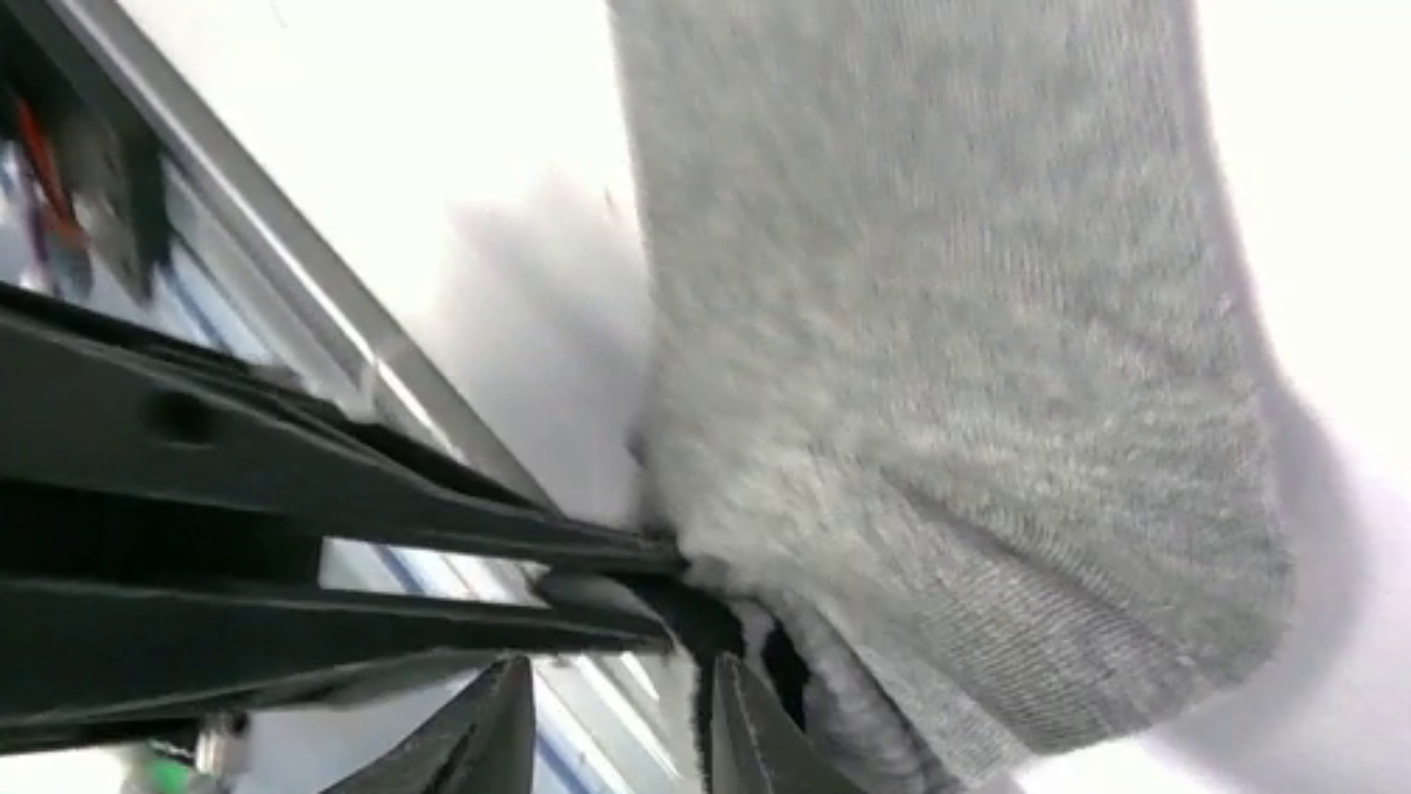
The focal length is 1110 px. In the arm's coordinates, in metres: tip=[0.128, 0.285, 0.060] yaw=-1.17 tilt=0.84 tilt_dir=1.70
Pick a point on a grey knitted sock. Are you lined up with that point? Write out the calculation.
Grey knitted sock: at (957, 430)
Going straight down, the gripper lands at: (784, 579)
Error right in the picture ≈ 0.018 m
Error up in the picture ≈ 0.030 m
Picture right, in the arm's axes = (cos(yaw), sin(yaw)) = (cos(-1.17), sin(-1.17)) = (0.390, -0.921)
Picture up, in the arm's axes = (-sin(yaw), cos(yaw)) = (0.921, 0.390)
Move = error right × picture right + error up × picture up = 0.018 × (0.390, -0.921) + 0.030 × (0.921, 0.390) = (0.035, -0.005) m
New position = tip + move = (0.128, 0.285) + (0.035, -0.005) = (0.163, 0.280) m
Length of the move = √(0.035² + (-0.005)²) = 0.035 m
Lined up (within 0.02 m)? 0.035 ≥ 0.02, so no
